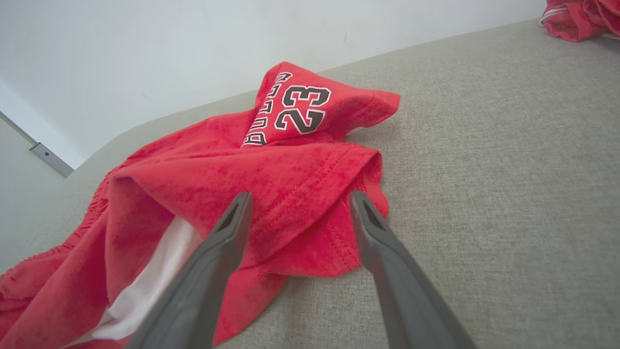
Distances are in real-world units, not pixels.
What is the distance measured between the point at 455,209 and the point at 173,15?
2.182ft

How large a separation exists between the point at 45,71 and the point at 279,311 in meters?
1.018

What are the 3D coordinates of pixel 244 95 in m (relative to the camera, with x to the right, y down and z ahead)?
(-0.107, -0.129, 0.409)

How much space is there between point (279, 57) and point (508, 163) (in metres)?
0.519

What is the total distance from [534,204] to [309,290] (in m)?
0.126

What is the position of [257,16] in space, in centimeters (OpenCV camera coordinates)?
(-10.7, -32.3, 51.4)

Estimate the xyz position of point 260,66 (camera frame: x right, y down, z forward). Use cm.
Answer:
(-11.5, -24.9, 57.8)

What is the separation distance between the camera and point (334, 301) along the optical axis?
0.393 feet

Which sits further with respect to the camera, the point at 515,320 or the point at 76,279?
the point at 76,279

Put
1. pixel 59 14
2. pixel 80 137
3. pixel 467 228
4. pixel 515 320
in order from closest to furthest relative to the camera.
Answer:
pixel 515 320
pixel 467 228
pixel 59 14
pixel 80 137

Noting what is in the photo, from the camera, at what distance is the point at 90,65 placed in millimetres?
653

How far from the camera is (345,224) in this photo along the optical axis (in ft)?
0.424

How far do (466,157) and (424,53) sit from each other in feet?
0.662

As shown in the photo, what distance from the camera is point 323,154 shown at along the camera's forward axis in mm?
140

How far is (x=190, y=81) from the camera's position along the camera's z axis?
24.85 inches

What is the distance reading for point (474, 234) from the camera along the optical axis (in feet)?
0.392

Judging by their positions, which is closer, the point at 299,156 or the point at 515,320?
the point at 515,320

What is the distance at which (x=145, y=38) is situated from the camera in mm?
582

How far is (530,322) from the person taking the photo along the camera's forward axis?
0.289 feet

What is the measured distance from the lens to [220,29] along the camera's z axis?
0.542 meters

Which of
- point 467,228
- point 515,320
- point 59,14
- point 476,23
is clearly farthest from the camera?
point 59,14

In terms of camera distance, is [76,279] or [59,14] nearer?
[76,279]
